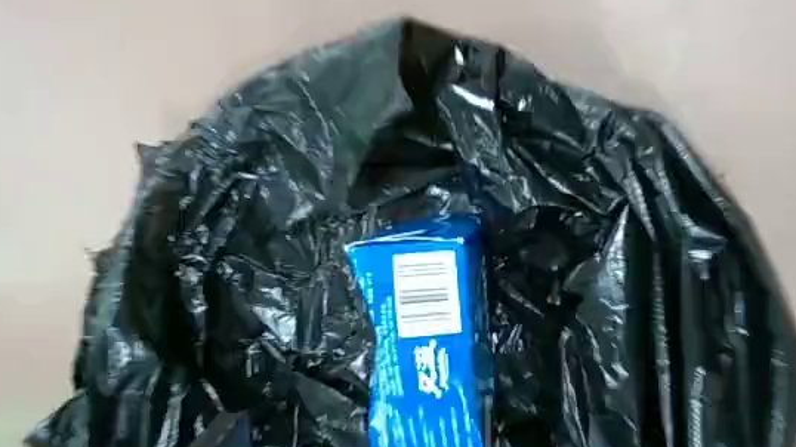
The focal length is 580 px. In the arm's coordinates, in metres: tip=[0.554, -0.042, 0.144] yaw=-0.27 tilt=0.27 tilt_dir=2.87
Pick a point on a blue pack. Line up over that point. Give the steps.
Blue pack: at (419, 273)
Going straight down, the gripper lands at: (513, 310)
Offset right in the picture ~ -0.029 m
Offset up in the picture ~ 0.026 m
Picture right, in the arm's axes = (cos(yaw), sin(yaw)) = (cos(-0.27), sin(-0.27)) = (0.964, -0.267)
Picture up, in the arm's axes = (-sin(yaw), cos(yaw)) = (0.267, 0.964)
Move = offset right * picture right + offset up * picture up = -0.029 * (0.964, -0.267) + 0.026 * (0.267, 0.964) = (-0.021, 0.033) m
Goal = tip + move = (0.554, -0.042) + (-0.021, 0.033) = (0.533, -0.009) m
Distance to move = sqrt((-0.021)**2 + 0.033**2) = 0.039 m
Already lined up (within 0.02 m)? 0.039 >= 0.02, so no
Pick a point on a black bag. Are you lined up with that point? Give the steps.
Black bag: at (647, 341)
Going straight down, the gripper lands at: (513, 310)
Offset right in the picture ~ 0.062 m
Offset up in the picture ~ -0.002 m
Picture right, in the arm's axes = (cos(yaw), sin(yaw)) = (cos(-0.27), sin(-0.27)) = (0.964, -0.267)
Picture up, in the arm's axes = (-sin(yaw), cos(yaw)) = (0.267, 0.964)
Move = offset right * picture right + offset up * picture up = 0.062 * (0.964, -0.267) + (-0.002) * (0.267, 0.964) = (0.059, -0.018) m
Goal = tip + move = (0.554, -0.042) + (0.059, -0.018) = (0.613, -0.060) m
Distance to move = sqrt(0.059**2 + (-0.018)**2) = 0.062 m
Lined up (within 0.02 m)? 0.062 >= 0.02, so no
